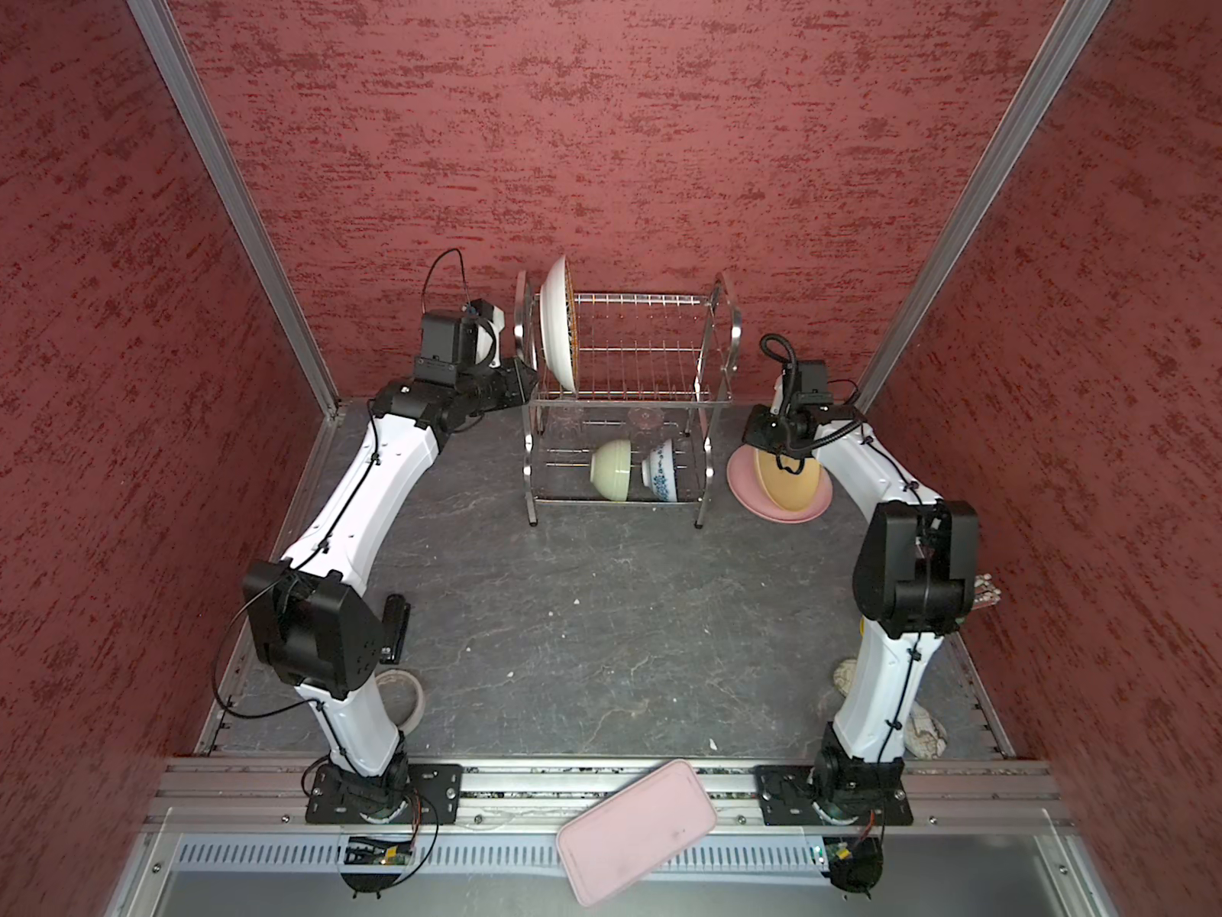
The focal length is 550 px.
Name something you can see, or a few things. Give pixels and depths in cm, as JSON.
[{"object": "blue white porcelain bowl", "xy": [658, 472], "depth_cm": 94.6}, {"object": "pale green bowl", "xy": [609, 468], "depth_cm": 94.8}, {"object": "black stapler", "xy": [397, 609], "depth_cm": 90.5}, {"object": "white patterned plate", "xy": [554, 303], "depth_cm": 74.9}]
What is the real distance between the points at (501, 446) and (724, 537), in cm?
48.0
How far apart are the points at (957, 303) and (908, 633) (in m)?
0.68
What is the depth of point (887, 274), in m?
1.02
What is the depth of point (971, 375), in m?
0.93
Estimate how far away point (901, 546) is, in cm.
54.3
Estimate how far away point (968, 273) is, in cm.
94.1
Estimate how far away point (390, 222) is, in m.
0.94
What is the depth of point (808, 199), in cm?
90.7
